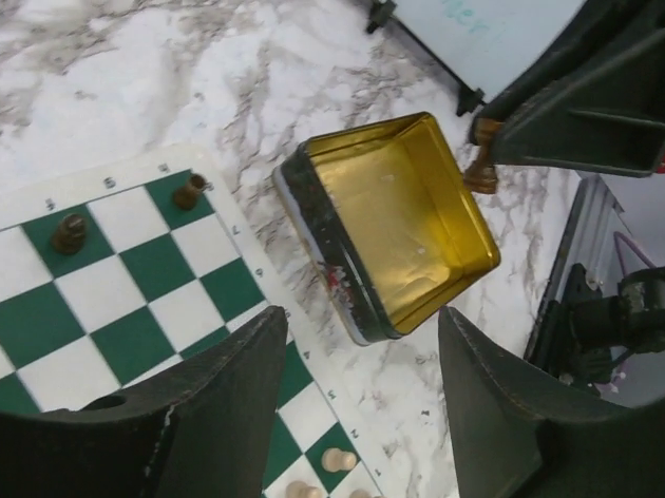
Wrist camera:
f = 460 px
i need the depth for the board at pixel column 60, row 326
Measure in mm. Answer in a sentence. The distance between the lens and the board at pixel column 60, row 326 is 259 millimetres.
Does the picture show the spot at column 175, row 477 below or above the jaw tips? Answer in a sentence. In the picture, the spot at column 175, row 477 is below the jaw tips.
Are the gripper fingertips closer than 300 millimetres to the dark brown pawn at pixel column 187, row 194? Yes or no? yes
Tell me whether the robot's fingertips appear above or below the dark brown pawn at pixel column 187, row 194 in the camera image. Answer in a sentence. In the camera image, the robot's fingertips are below the dark brown pawn at pixel column 187, row 194.
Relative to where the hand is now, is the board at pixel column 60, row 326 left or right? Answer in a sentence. Measured against the claw, the board at pixel column 60, row 326 lies left.
